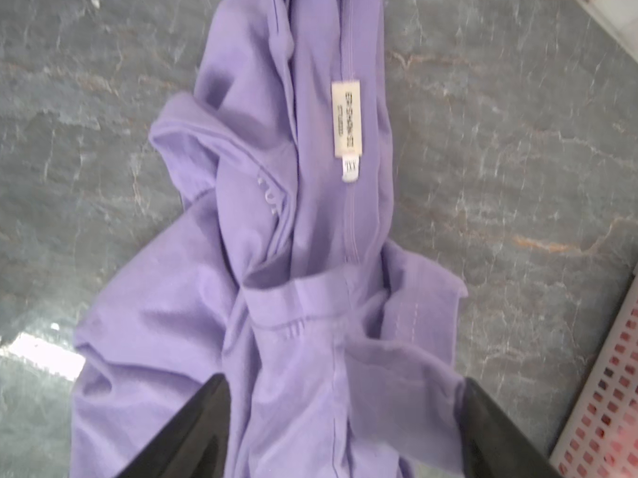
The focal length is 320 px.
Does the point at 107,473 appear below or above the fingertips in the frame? below
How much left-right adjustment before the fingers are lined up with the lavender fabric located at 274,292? left: 0.03 meters
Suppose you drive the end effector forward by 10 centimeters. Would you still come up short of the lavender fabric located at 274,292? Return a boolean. false
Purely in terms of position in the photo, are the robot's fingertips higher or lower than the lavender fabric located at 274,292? lower
